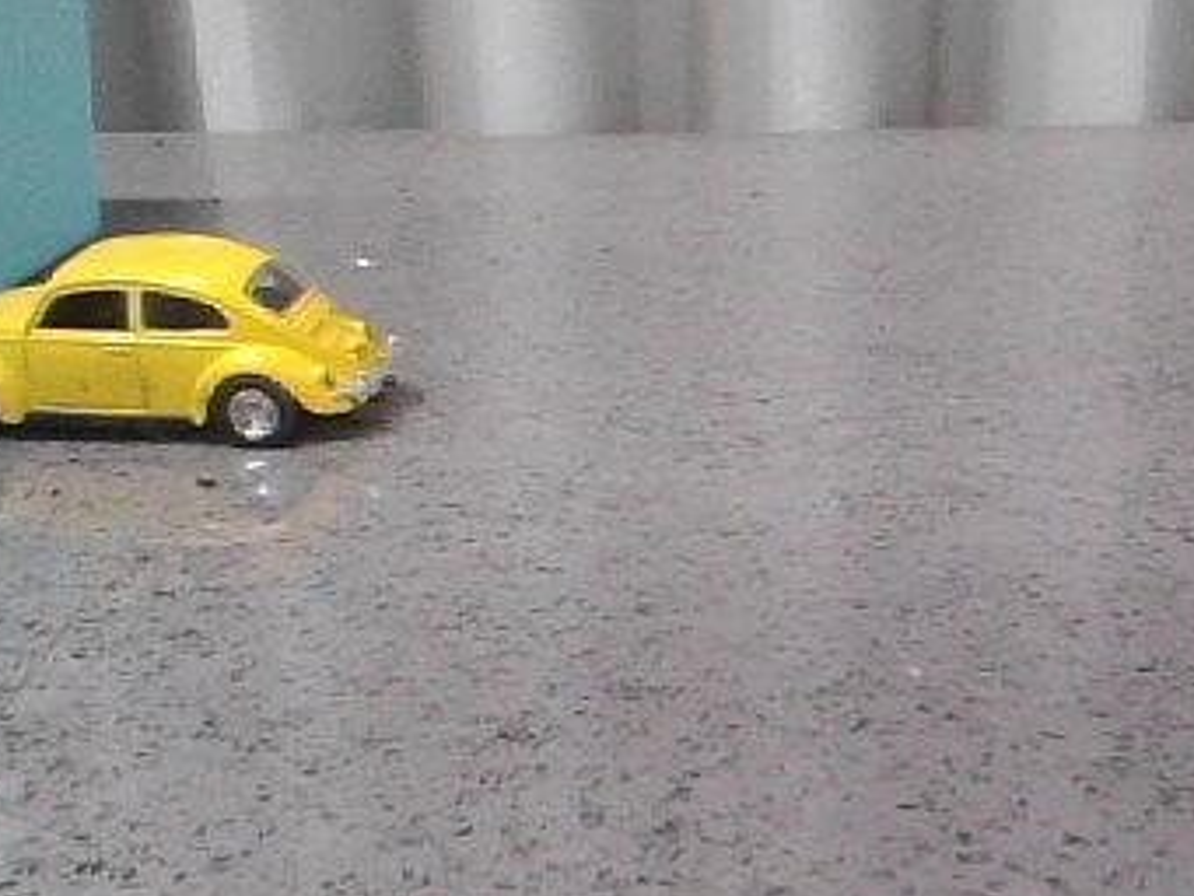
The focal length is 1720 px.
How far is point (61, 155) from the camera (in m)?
0.530
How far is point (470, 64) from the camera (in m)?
0.737
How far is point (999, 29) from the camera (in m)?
0.754
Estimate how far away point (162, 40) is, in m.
0.813
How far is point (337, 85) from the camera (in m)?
0.749
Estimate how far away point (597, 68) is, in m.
0.736
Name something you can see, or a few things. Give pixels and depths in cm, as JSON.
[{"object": "yellow toy beetle car", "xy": [218, 330], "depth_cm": 37.9}]
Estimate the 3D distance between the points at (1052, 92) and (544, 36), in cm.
21.4
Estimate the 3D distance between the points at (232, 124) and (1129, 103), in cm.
37.5
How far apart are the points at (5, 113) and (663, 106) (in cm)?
34.8
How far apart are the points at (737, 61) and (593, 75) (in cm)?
7.5
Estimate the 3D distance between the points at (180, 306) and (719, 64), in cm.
46.1
